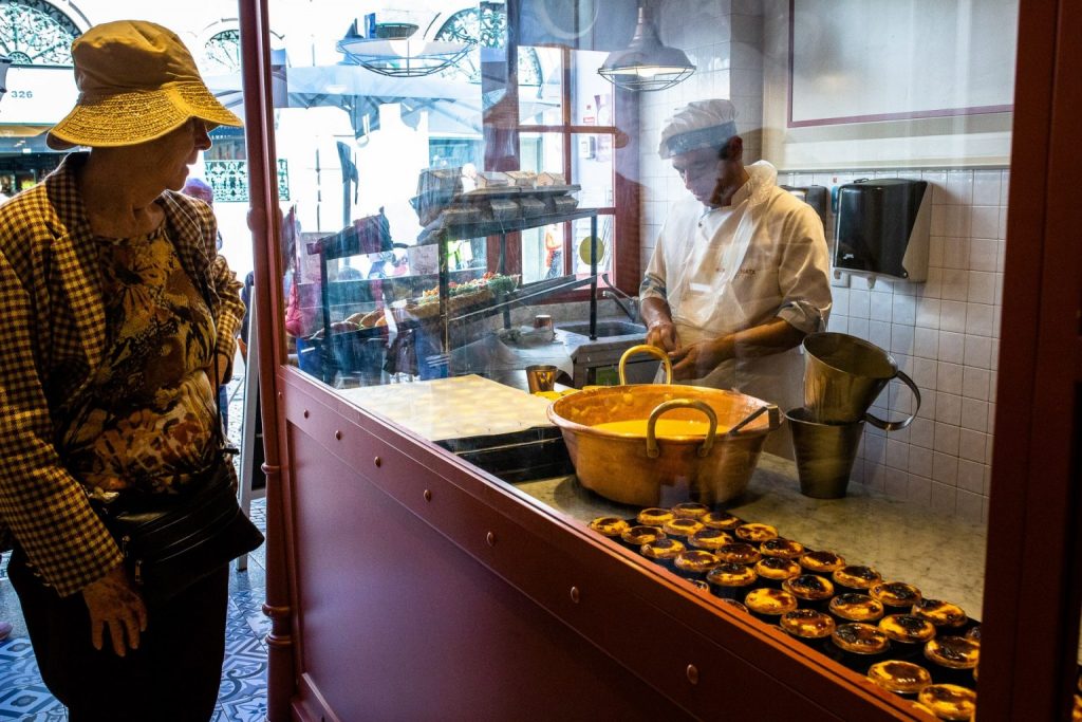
In camera coordinates, the copper bowl @ (664, 454) has a depth of 11.4 ft.
Taking depth into account, the copper bowl @ (664, 454) and the display case @ (429, 290) are 4.6 ft apart.
In this photo, of the display case @ (429, 290) and the metal pitcher @ (849, 380), the more distant one is the display case.
Of the spot at (359, 88) and the spot at (508, 263), the one farther from the camera is the spot at (359, 88).
